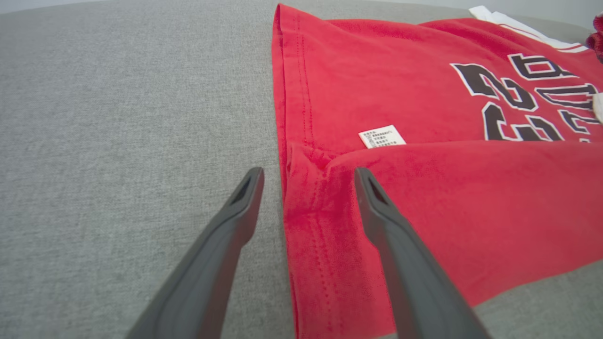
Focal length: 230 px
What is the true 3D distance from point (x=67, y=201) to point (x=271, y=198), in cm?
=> roughly 9.5 centimetres
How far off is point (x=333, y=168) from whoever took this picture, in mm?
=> The camera is 118 millimetres from point (x=333, y=168).
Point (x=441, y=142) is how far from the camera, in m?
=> It's about 0.139 metres away.
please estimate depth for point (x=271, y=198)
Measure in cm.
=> Maybe 11.7 centimetres.
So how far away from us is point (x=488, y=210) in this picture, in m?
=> 0.124 metres.
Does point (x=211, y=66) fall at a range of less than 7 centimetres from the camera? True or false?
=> False.
